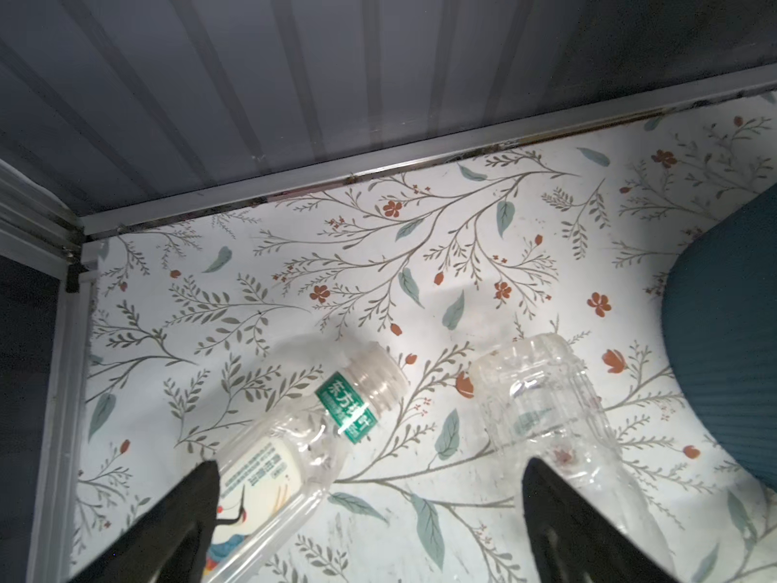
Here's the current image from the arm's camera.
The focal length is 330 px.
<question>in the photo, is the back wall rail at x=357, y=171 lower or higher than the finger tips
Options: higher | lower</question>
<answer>higher</answer>
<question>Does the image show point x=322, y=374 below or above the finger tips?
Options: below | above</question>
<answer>above</answer>
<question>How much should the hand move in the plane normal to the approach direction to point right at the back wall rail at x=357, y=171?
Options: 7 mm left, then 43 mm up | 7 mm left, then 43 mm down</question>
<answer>7 mm left, then 43 mm up</answer>
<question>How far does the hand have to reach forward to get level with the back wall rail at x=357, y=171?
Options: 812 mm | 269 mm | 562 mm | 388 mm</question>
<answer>269 mm</answer>
